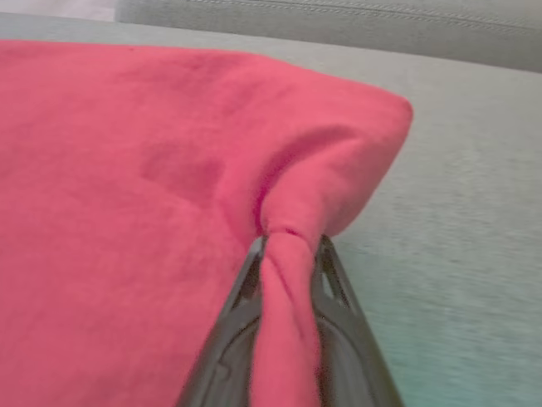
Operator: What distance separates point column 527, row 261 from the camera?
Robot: Roughly 15.2 centimetres.
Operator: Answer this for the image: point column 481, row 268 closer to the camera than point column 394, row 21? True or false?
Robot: True.
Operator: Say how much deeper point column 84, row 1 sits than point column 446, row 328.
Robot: Roughly 103.9 centimetres.
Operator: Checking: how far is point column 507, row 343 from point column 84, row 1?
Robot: Roughly 135.0 centimetres.
